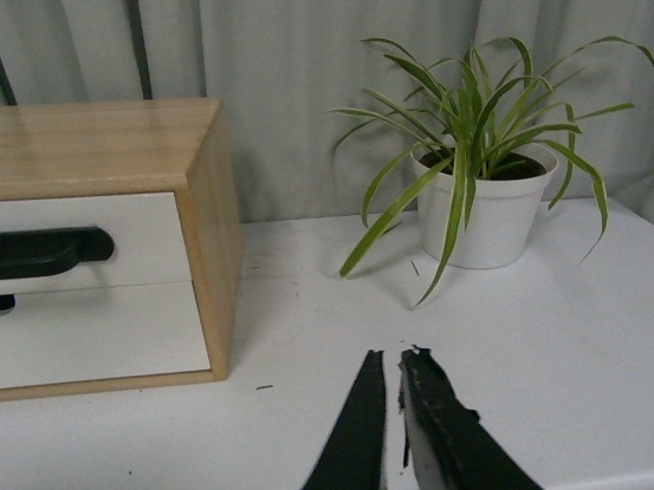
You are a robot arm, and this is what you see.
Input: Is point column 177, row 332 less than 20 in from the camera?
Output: Yes.
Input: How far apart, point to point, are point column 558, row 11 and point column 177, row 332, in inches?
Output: 23.6
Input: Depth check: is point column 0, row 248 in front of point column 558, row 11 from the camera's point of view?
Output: Yes.
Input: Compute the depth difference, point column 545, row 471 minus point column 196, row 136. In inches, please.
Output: -2.8
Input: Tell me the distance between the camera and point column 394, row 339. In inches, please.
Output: 19.6
